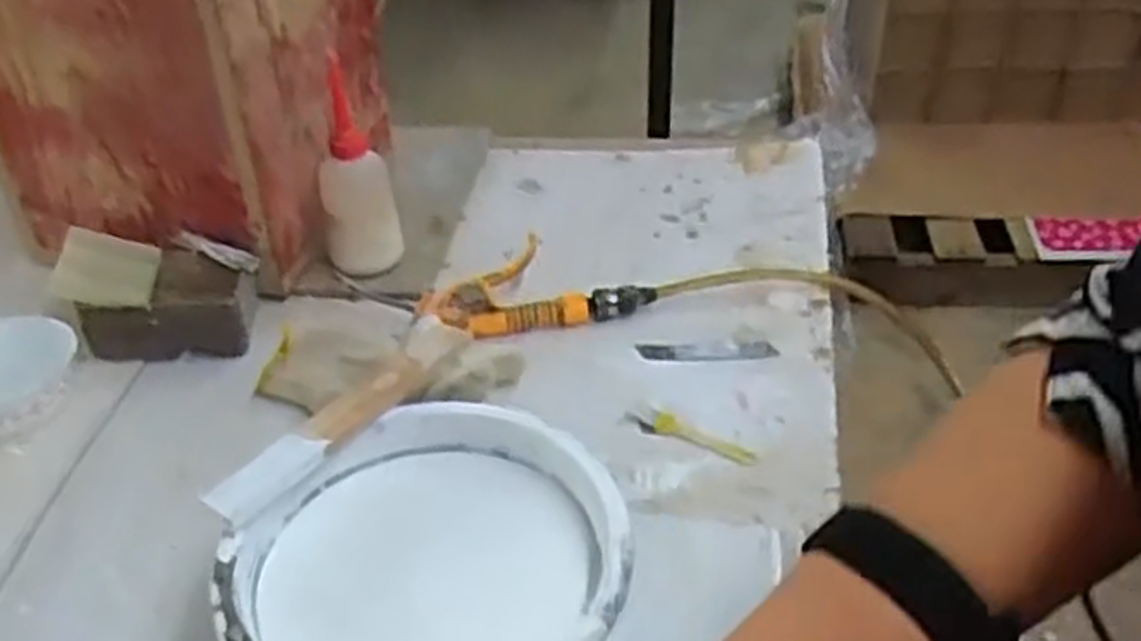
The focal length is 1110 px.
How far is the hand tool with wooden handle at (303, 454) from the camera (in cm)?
65.7
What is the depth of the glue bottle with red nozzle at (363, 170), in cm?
90.1
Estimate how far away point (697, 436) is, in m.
0.76
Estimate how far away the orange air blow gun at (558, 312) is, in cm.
89.4
